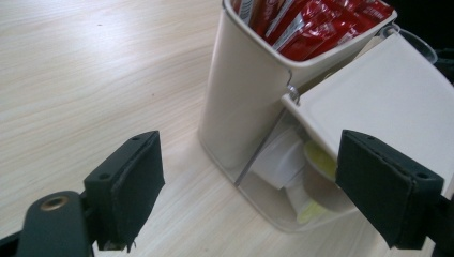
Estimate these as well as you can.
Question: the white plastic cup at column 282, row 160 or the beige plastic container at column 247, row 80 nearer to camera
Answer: beige plastic container

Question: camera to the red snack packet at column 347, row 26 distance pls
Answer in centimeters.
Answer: 13

